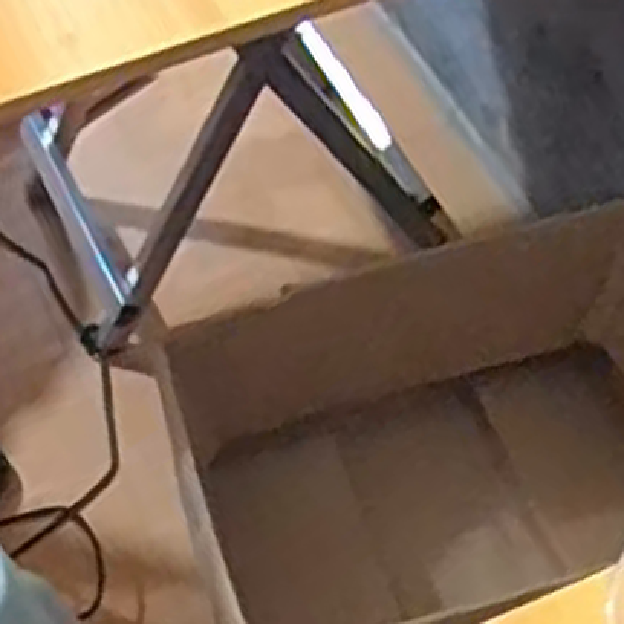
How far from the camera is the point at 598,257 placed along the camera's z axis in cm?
105.9

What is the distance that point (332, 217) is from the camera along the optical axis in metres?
1.446

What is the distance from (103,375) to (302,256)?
0.251 m

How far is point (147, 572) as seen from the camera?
41.96 inches

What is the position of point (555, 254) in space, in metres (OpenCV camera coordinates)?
(0.204, -0.047, 1.050)

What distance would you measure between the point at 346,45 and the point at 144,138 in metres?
0.232

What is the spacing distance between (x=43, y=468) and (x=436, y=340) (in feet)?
1.268

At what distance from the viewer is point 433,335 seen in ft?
3.523

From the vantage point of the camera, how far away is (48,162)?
1.339 meters

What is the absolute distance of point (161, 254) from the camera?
115.0 cm

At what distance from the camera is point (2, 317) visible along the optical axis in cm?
124.2

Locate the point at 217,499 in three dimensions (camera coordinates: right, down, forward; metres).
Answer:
(-0.084, 0.167, 1.080)

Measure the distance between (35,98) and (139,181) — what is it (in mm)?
610

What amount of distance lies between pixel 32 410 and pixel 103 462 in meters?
0.101

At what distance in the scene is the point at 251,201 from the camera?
1421 millimetres

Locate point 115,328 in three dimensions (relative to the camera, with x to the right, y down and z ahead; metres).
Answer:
(-0.190, 0.016, 1.180)

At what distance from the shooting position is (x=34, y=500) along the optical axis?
112.1 cm
